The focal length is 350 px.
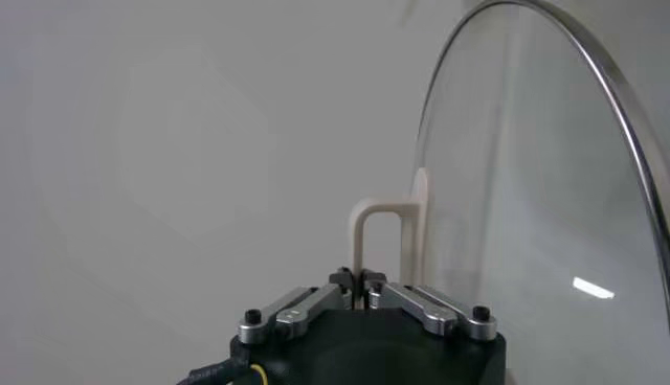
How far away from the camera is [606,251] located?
0.270 meters

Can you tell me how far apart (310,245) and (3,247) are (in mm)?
554

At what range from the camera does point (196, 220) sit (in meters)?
0.587

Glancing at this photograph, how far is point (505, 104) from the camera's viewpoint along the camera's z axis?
1.527 feet

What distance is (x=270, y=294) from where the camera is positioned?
60.6 cm

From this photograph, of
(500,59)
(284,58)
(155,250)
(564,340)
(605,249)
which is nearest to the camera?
(605,249)

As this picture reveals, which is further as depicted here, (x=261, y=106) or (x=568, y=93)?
(x=261, y=106)

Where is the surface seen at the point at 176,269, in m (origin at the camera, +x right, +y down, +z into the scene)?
(-0.286, 0.130, 0.605)

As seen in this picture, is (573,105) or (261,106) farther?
(261,106)

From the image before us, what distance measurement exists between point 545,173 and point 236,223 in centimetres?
45.9

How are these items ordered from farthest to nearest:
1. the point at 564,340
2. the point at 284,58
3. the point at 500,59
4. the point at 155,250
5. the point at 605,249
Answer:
the point at 155,250
the point at 284,58
the point at 500,59
the point at 564,340
the point at 605,249

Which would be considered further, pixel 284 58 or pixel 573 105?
pixel 284 58

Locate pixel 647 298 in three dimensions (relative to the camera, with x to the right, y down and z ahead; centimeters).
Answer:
(21.1, 7.0, 23.2)

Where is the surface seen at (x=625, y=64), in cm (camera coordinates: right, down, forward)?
(21.8, -10.0, 25.8)

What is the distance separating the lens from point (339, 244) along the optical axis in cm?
58.4

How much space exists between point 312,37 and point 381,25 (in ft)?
0.349

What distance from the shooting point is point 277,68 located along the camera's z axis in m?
0.536

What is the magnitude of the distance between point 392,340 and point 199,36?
0.551m

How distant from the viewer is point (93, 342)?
639mm

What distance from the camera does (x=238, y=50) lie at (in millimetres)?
533

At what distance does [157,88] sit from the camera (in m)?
0.549

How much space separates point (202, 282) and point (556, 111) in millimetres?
583

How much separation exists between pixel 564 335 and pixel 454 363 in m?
0.263
